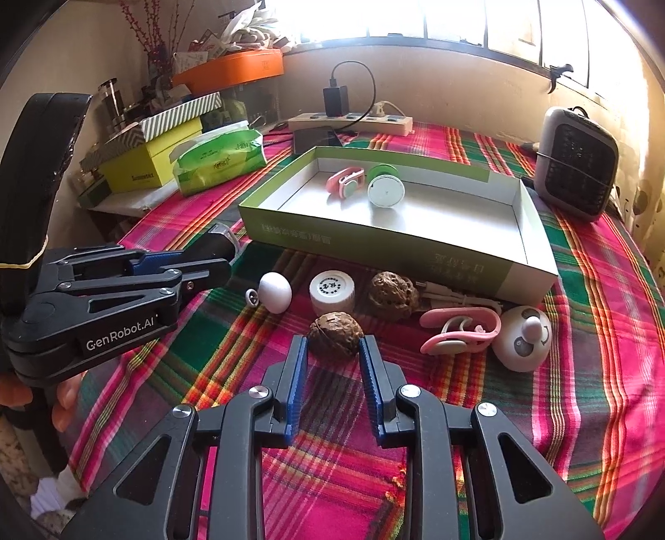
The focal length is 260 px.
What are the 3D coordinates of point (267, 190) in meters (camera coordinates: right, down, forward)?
(-0.059, -0.082, 0.222)

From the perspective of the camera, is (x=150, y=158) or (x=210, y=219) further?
(x=150, y=158)

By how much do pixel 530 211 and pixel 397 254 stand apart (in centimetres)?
14.5

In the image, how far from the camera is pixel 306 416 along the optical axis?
117 millimetres

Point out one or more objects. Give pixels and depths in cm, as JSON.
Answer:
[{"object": "white round toy", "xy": [523, 339], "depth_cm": 11.1}, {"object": "pink clip", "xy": [344, 181], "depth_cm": 24.0}, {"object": "green-and-white round holder", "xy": [385, 189], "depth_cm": 21.6}]

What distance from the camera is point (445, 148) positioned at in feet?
1.18

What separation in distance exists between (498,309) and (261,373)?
0.15 meters

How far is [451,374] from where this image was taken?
0.12 m

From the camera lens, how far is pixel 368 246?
0.17 metres

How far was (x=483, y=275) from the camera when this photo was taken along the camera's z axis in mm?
140

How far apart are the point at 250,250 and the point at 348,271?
0.09m

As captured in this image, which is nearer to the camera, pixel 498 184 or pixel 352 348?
pixel 352 348

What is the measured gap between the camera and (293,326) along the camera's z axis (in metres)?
0.16

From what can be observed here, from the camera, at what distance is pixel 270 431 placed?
0.07m

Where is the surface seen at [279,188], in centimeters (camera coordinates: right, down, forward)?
(-5.1, -8.9, 23.9)

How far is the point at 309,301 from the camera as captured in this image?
168 mm

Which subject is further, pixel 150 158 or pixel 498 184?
pixel 150 158

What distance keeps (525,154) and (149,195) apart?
733 millimetres
